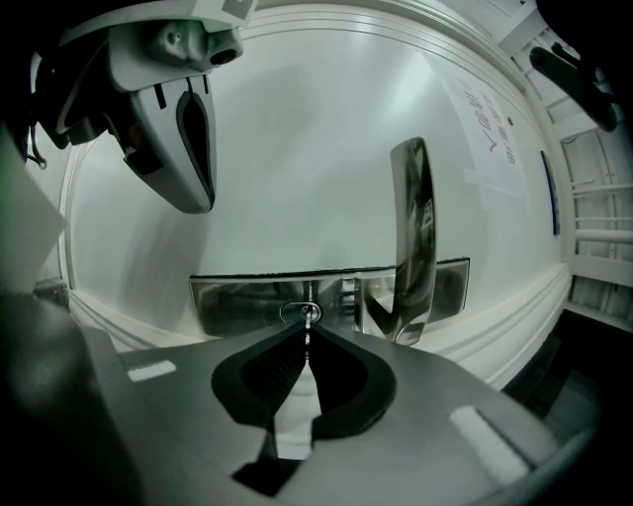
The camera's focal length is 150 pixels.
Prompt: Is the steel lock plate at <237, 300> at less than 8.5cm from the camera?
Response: no

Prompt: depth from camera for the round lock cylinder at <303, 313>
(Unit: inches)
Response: Close to 5.3in.

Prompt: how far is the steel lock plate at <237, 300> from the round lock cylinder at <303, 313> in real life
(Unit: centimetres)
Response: ~6.6cm

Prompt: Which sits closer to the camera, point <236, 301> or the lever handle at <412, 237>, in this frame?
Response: The lever handle at <412, 237> is in front.

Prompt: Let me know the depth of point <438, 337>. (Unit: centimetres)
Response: 12.9cm or so.

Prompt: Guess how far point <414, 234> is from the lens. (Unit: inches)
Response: 3.0in from the camera.

